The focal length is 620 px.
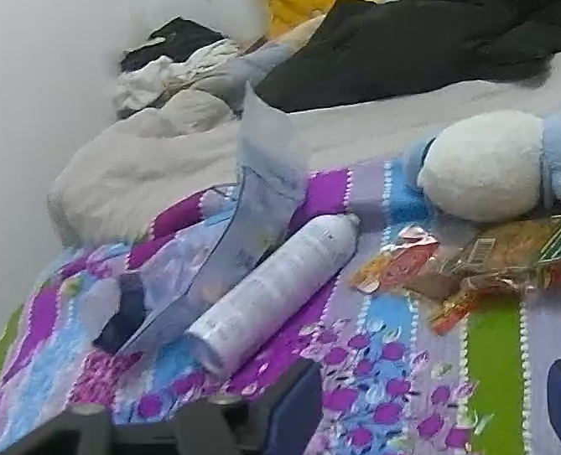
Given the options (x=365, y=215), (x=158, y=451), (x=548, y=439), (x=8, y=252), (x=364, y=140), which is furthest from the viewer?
(x=8, y=252)

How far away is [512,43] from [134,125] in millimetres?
662

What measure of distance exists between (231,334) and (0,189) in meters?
1.149

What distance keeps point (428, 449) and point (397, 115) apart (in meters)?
0.529

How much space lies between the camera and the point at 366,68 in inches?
34.61

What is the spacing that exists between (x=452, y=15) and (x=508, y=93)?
18.9cm

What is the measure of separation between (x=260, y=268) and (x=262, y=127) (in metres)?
0.150

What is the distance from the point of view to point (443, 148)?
1.865 feet

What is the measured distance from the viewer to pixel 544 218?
1.688 feet

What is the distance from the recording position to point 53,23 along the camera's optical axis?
5.669ft

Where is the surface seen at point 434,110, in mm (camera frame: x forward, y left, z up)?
(796, -201, 156)

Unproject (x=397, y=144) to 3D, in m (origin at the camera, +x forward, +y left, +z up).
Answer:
(0.733, -0.139, 0.100)

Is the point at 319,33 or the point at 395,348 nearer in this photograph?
the point at 395,348

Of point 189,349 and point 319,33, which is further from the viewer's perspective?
point 319,33

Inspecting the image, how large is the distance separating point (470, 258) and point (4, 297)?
123.2cm

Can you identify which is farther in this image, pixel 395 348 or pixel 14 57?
pixel 14 57

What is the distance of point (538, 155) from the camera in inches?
20.49

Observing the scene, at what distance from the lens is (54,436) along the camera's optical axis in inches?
3.34

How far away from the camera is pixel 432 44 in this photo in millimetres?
848

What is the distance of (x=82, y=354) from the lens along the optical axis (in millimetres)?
684

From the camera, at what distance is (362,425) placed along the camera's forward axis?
435 mm

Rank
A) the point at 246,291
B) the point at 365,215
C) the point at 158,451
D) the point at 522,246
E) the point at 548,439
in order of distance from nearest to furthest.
the point at 158,451 < the point at 548,439 < the point at 522,246 < the point at 246,291 < the point at 365,215

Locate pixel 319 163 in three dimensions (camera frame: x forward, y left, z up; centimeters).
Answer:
(75.8, -4.6, 7.8)
